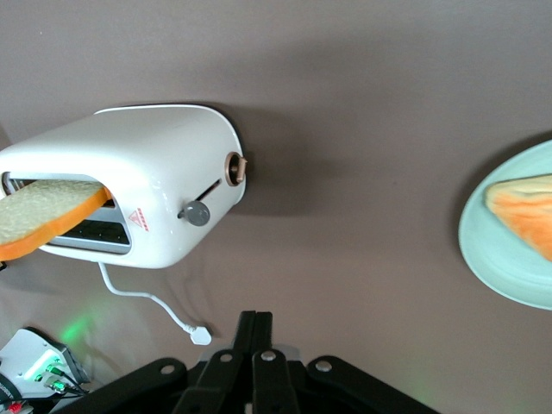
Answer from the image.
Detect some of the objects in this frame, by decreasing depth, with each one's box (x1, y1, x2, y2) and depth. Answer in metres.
light blue plate: [459, 141, 552, 310], 0.363 m
bread slice: [486, 175, 552, 261], 0.306 m
white toaster: [0, 104, 246, 268], 0.286 m
bread slice: [0, 180, 110, 260], 0.283 m

